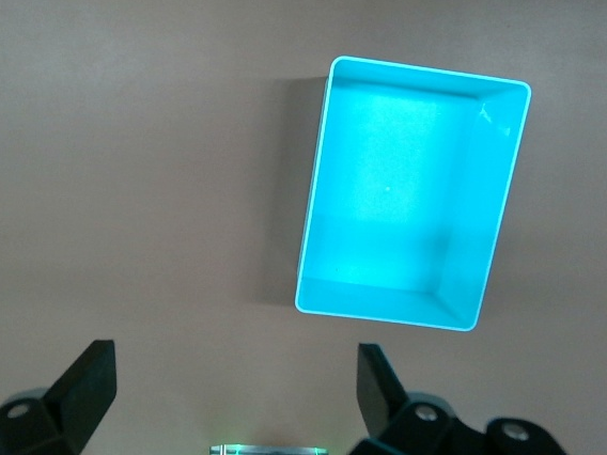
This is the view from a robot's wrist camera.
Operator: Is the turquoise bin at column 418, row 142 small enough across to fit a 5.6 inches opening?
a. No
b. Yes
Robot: a
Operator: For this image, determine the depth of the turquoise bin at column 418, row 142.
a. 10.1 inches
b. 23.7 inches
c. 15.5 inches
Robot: b
